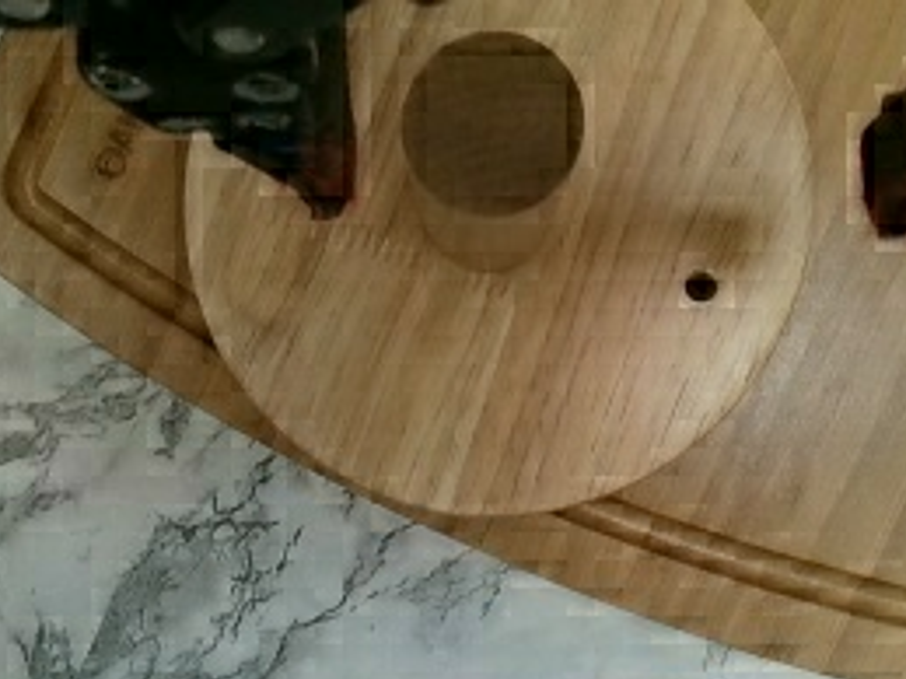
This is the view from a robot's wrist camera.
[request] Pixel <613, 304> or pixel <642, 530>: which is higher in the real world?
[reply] pixel <613, 304>
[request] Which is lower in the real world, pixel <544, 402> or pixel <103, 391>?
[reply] pixel <103, 391>
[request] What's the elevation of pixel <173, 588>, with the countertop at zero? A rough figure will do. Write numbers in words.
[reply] zero inches
